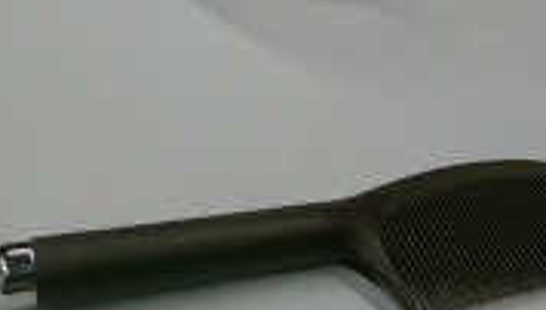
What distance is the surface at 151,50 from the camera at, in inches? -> 11.5 inches
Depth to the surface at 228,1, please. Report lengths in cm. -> 33.2 centimeters
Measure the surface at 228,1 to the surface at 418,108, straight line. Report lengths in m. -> 0.110 meters
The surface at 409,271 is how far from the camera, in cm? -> 21.5 centimeters
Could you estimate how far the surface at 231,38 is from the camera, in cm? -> 30.7 centimeters
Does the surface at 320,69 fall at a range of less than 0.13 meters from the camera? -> no
